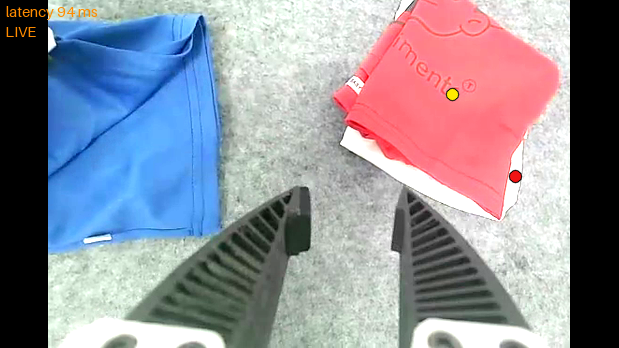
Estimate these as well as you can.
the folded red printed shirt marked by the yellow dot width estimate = 16.9 centimetres
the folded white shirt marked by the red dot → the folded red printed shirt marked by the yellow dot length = 9.5 centimetres
